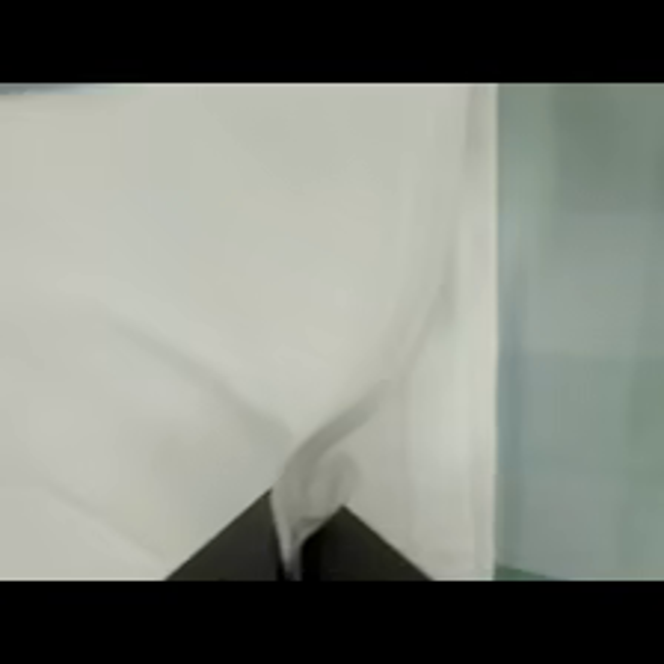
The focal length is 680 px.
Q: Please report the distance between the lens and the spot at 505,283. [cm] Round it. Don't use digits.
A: Nineteen centimetres.
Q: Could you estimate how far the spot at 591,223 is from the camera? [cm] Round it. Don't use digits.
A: Eighteen centimetres.
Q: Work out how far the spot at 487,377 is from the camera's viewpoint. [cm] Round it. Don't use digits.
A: Twenty-one centimetres.
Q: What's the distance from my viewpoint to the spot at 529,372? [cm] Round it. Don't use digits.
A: Twenty centimetres.
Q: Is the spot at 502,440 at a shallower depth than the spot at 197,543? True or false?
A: True.
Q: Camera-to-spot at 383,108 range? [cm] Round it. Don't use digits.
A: Nineteen centimetres.
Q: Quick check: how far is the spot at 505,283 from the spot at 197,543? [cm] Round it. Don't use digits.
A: Sixteen centimetres.
